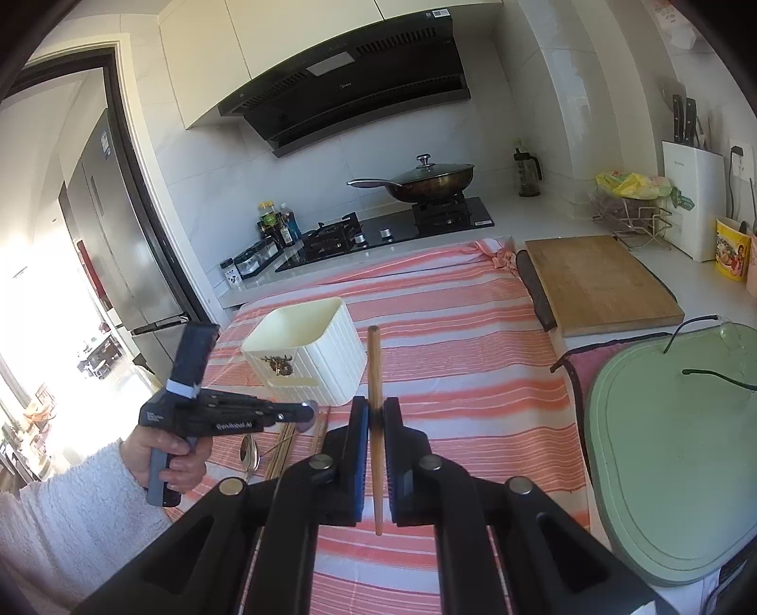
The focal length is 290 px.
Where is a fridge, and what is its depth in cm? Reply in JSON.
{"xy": [127, 285], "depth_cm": 105.5}
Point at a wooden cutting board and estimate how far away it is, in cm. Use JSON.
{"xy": [597, 289], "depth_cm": 33.8}
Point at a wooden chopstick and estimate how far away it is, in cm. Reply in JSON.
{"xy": [374, 340], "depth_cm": 13.0}
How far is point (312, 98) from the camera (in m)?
0.850
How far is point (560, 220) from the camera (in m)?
0.645
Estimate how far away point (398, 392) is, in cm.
42.2
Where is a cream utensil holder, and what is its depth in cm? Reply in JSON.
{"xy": [306, 351], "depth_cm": 37.8}
